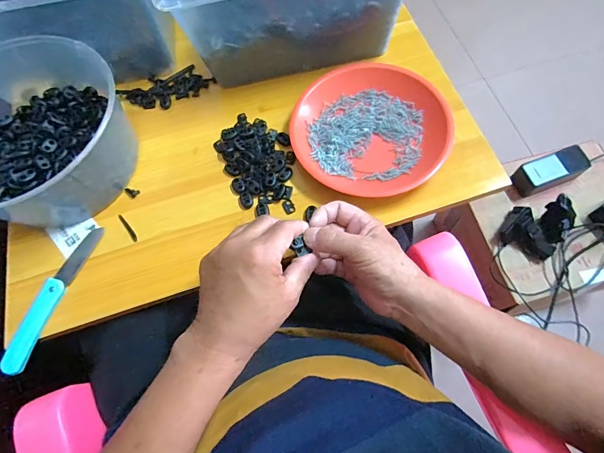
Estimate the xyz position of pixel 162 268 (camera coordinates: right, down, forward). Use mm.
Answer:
(-166, 50, 441)

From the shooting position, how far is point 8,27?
47.0 centimetres

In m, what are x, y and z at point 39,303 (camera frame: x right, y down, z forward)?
(-0.283, 0.083, 0.409)

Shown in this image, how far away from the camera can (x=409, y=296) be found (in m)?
0.320

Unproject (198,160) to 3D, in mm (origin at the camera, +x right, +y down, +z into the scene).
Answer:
(-135, -87, 484)

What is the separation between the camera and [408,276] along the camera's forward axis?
0.319 metres

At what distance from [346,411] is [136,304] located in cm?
27.6

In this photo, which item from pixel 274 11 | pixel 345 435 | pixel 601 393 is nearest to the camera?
pixel 345 435

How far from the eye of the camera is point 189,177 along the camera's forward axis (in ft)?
1.568

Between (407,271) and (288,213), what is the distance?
0.165 meters

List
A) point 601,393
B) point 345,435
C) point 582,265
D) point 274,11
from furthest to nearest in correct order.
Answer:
point 582,265, point 274,11, point 601,393, point 345,435

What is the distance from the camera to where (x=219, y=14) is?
41.8 centimetres

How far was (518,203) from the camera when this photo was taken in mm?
671

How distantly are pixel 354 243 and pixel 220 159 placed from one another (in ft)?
0.776

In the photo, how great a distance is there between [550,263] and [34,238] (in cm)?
79.0

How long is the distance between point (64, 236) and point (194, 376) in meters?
0.284

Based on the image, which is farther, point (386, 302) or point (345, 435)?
point (386, 302)

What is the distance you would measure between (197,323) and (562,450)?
34.6cm

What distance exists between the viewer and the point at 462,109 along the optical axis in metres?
0.451

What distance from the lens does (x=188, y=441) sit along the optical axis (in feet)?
0.913

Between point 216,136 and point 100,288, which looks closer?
point 100,288

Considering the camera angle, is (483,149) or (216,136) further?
(216,136)

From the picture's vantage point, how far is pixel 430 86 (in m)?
0.440
